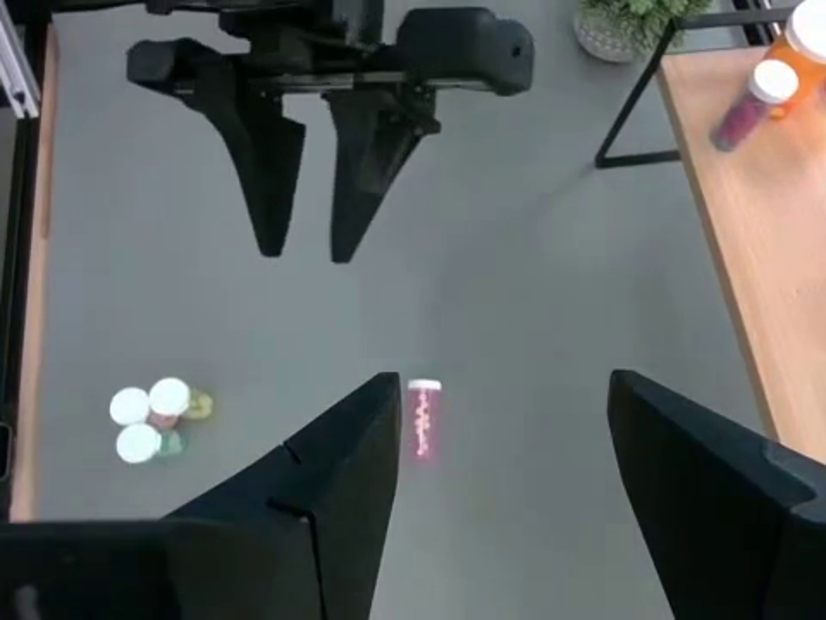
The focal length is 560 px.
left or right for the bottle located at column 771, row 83 Should be right.
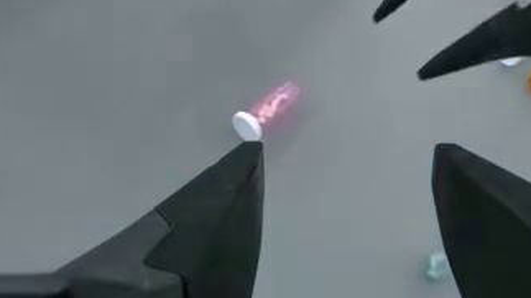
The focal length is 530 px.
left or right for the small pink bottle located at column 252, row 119 Should be left.
